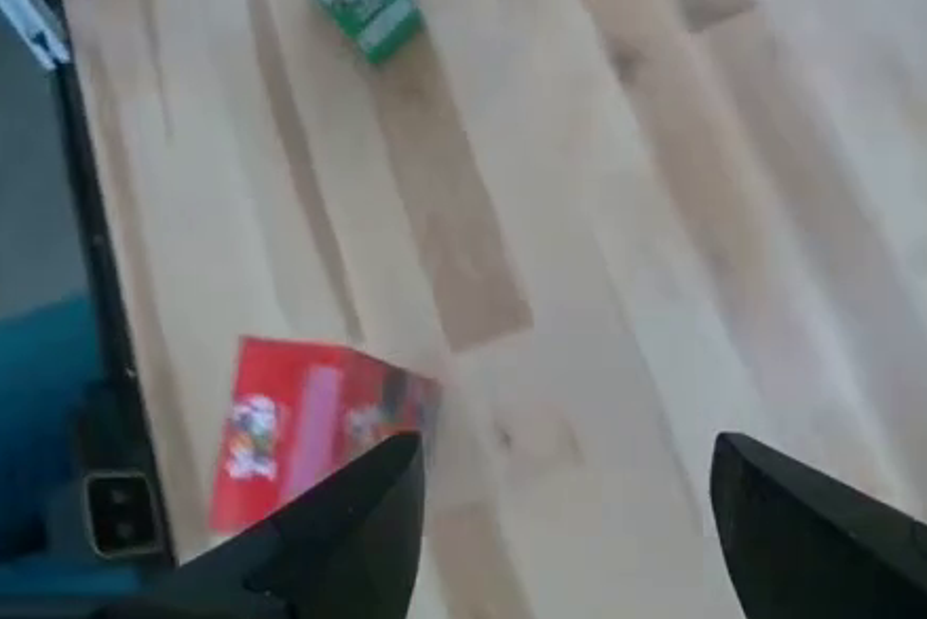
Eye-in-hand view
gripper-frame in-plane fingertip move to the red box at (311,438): left: 81 millimeters, down: 60 millimeters
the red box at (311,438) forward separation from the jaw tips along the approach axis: 120 millimeters
